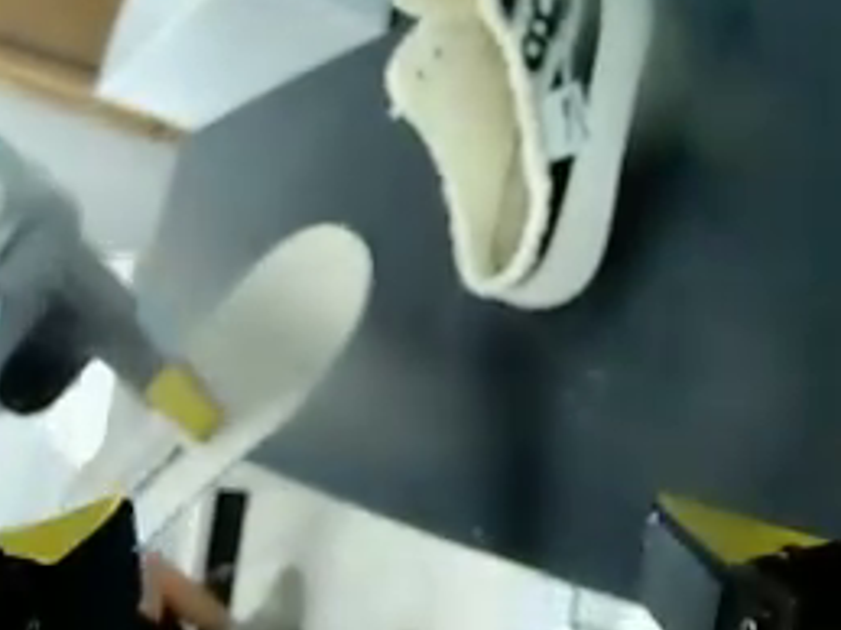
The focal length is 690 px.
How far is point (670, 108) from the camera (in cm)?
35.2
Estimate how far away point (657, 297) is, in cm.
33.4
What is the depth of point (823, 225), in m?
0.274
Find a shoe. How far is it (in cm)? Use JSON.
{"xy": [517, 66], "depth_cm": 31.2}
